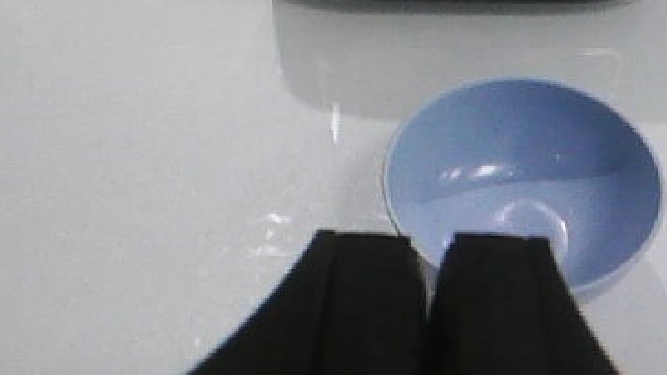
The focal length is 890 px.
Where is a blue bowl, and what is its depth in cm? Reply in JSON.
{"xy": [514, 158], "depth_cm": 48.5}
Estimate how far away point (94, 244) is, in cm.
47.3
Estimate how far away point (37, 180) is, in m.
0.50
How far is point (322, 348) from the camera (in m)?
0.09
